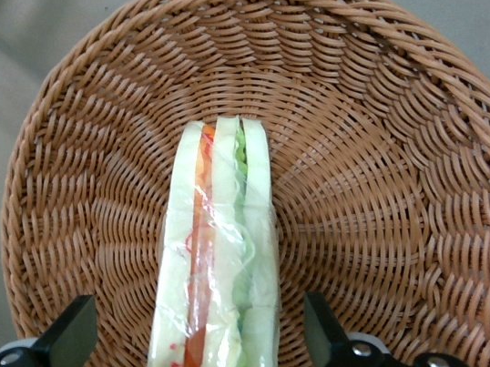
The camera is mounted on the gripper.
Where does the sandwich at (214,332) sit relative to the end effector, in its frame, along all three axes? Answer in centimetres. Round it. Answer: 1cm right; 0cm down; 4cm back
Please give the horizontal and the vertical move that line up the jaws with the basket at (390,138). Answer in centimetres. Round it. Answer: 11cm right; 6cm up
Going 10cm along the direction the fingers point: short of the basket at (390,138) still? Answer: No
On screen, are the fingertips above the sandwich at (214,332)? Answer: Yes
